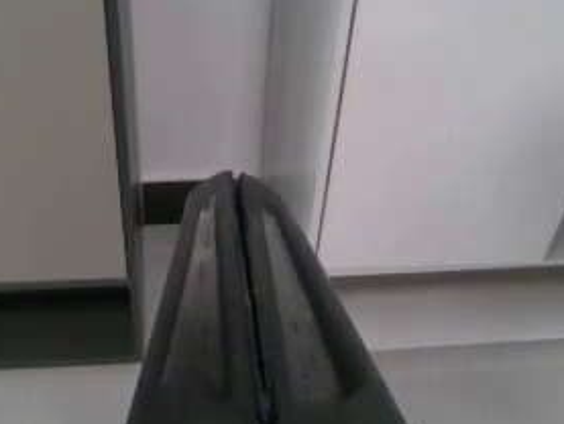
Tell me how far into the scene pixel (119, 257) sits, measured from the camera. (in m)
roughly 0.643 m

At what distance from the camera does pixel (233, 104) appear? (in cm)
roughly 85.7 cm

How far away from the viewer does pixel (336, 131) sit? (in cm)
roughly 60.2 cm

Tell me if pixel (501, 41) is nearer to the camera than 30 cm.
no

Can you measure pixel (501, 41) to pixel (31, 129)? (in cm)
roughly 39.3 cm

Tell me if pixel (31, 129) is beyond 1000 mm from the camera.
no

